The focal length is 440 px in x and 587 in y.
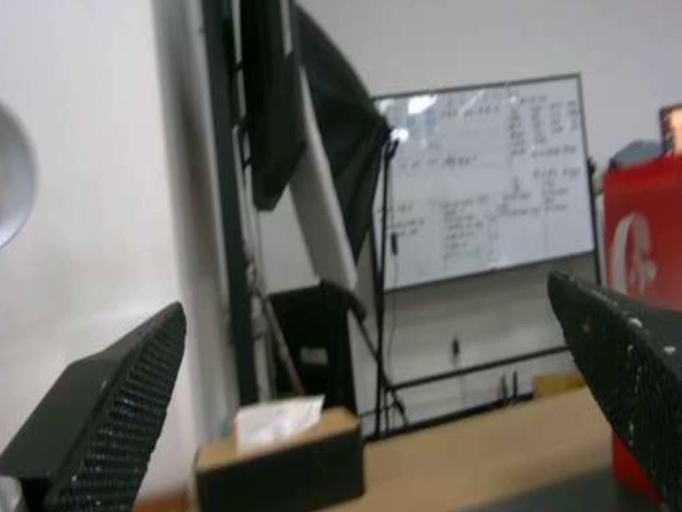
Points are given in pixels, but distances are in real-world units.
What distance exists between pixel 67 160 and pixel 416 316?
2.46 m

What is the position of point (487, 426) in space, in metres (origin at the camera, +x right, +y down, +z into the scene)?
(0.261, 0.229, 0.782)

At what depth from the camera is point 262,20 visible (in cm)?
71.1

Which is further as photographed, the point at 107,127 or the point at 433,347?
the point at 433,347

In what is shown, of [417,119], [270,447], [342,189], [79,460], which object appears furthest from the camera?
[417,119]

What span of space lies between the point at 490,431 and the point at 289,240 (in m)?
2.00

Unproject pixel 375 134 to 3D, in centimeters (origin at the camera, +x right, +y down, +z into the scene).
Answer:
(10.9, -29.5, 143.8)

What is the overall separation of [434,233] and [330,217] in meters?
1.53

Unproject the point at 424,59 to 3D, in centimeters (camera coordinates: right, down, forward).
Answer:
(52.1, -92.4, 277.3)

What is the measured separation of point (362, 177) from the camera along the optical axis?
1.38 m

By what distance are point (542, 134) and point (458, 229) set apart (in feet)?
2.40

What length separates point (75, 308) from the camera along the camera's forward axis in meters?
0.64

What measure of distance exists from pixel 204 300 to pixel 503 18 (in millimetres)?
2731

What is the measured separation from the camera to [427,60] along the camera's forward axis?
2776mm

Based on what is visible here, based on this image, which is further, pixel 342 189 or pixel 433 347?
pixel 433 347

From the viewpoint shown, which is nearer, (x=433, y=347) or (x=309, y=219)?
(x=309, y=219)

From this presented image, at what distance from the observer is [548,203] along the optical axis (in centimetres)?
277.4

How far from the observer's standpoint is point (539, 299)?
308.2 cm

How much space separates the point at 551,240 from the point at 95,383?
302.4cm

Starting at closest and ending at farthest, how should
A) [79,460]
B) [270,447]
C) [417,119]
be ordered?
[79,460] → [270,447] → [417,119]

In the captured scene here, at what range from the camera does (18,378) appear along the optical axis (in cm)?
62.5

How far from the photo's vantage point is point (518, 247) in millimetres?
2727

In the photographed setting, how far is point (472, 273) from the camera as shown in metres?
2.66
